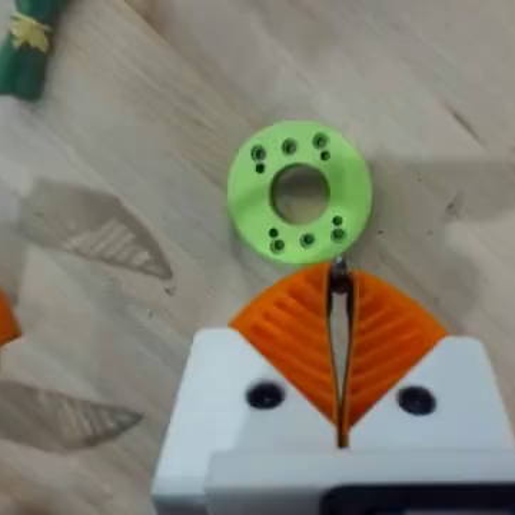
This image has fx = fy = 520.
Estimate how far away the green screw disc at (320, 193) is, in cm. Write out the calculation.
True size ≈ 8.7 cm
Edges: (228, 193), (371, 193)
Size in the image = 371 - 228 = 143 px
Depth = focal length × true size / size in the image = 520 × 8.7 / 143 = 31.6 cm
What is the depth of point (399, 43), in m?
0.324
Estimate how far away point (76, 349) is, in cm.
35.4
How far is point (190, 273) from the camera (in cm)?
34.6
